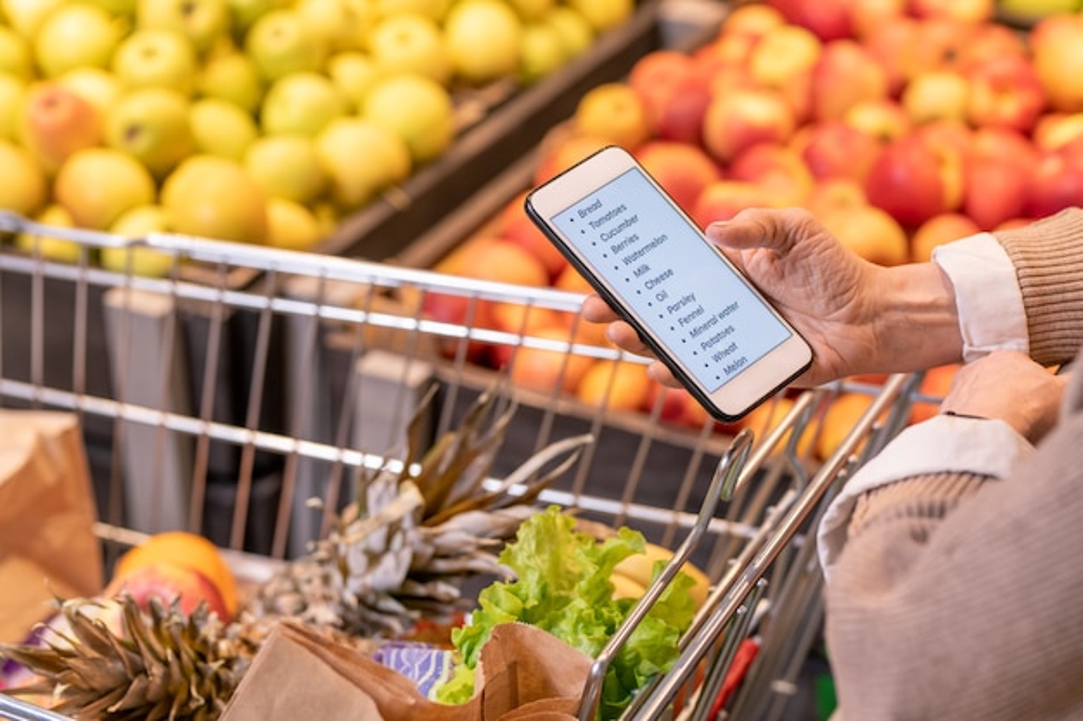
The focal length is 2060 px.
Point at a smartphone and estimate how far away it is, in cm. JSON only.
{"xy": [670, 282], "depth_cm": 107.0}
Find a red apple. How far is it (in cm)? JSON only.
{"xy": [170, 588], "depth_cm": 123.9}
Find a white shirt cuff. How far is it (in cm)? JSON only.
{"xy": [922, 460], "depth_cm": 91.8}
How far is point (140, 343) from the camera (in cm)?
158.3
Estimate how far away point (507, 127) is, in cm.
199.3
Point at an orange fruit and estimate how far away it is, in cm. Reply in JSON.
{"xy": [182, 557], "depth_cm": 127.9}
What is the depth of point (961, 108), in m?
1.95
